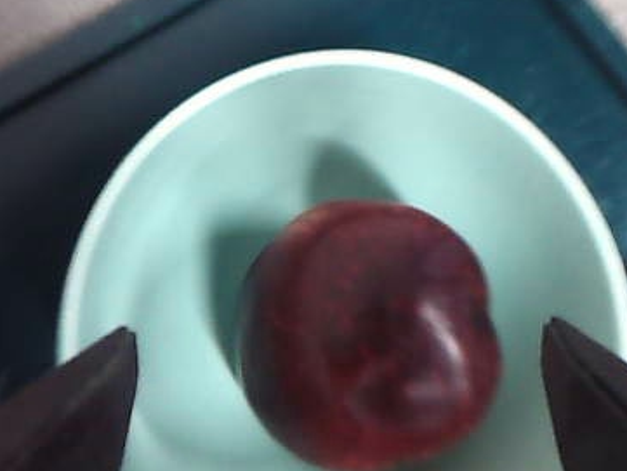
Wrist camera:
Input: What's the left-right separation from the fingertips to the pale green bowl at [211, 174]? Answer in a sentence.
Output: Seen from the wrist camera, the pale green bowl is offset from the fingertips by 35 mm left.
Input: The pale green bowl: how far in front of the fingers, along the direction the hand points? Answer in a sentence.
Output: The axial distance from the jaws to the pale green bowl is 83 mm.
